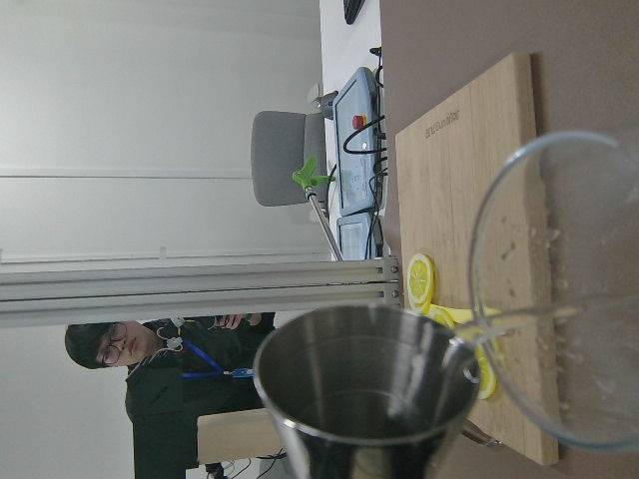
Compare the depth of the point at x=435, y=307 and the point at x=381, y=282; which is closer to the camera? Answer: point at x=435, y=307
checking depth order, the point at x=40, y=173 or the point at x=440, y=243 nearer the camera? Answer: point at x=440, y=243
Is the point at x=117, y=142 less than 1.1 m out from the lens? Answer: No
